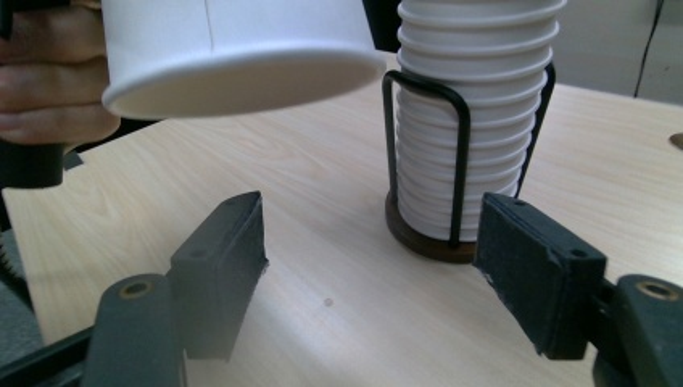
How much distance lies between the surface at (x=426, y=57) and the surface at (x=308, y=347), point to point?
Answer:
around 182 mm
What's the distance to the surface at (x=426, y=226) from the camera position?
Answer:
around 256 mm
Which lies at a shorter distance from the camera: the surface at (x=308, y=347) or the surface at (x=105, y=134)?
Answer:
the surface at (x=105, y=134)
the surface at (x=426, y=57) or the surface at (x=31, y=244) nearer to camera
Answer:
the surface at (x=426, y=57)
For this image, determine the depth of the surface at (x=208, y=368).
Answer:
around 208 mm
